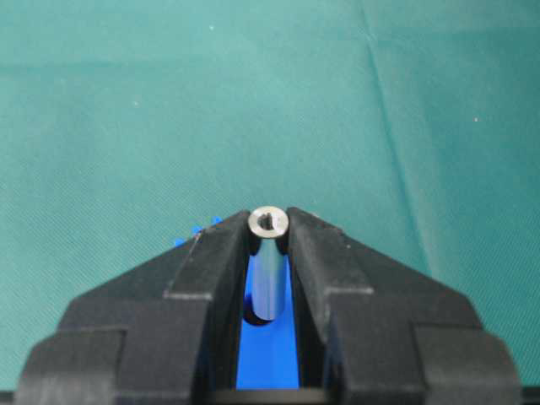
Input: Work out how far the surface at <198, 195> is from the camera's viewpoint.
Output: Roughly 229 millimeters.
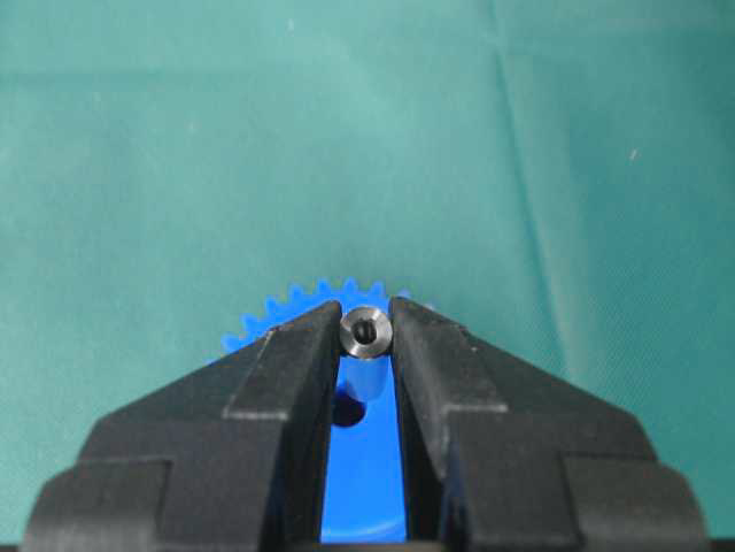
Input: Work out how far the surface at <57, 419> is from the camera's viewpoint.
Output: Roughly 213 millimeters.
